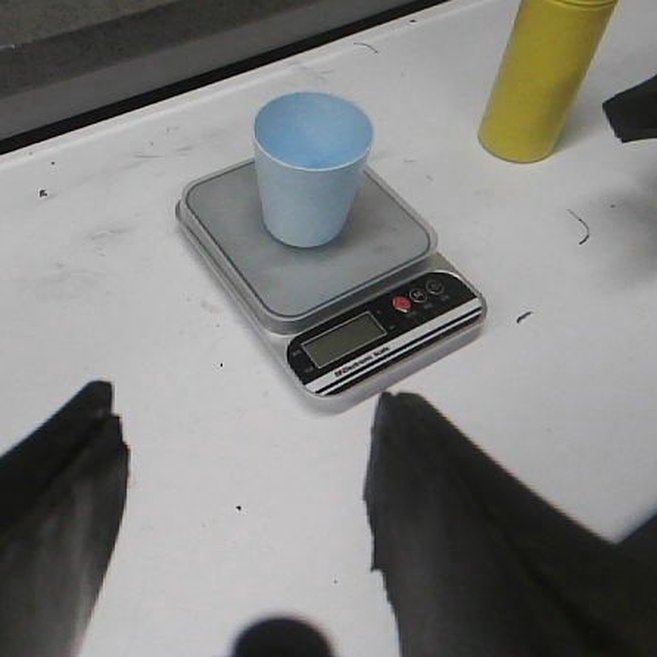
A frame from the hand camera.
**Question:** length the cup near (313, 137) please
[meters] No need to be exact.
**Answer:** 0.10 meters

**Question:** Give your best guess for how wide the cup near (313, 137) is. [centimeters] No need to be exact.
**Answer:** 7 centimeters

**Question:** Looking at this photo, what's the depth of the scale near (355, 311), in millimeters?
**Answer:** 476 millimeters

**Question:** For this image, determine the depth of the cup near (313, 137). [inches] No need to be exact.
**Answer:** 19 inches

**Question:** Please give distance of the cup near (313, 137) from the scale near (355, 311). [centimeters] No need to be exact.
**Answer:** 12 centimeters

